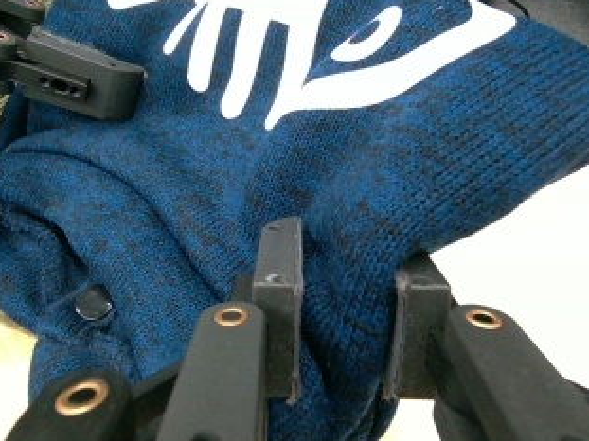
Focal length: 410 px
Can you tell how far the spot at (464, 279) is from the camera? 280 millimeters.
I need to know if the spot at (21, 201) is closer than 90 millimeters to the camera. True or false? False.
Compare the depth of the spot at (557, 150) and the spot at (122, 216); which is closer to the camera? The spot at (557, 150).
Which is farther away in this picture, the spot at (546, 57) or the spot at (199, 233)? The spot at (199, 233).
